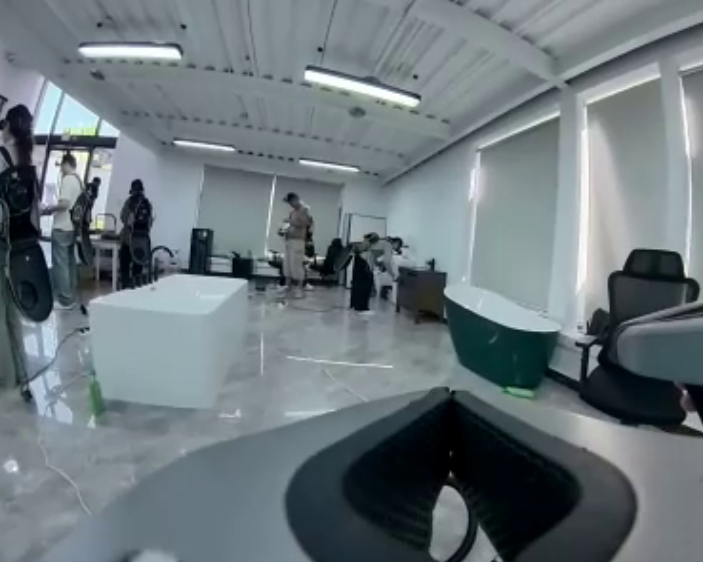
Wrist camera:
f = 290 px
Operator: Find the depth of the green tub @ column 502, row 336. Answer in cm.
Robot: 194.4 cm.
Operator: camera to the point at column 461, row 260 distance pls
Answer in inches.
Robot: 149.3 in.
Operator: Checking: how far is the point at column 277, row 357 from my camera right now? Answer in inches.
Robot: 103.5 in.
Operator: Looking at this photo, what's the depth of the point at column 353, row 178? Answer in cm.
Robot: 521.9 cm.
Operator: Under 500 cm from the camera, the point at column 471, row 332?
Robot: Yes.
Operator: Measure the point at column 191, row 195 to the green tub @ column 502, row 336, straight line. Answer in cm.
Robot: 584.0 cm.
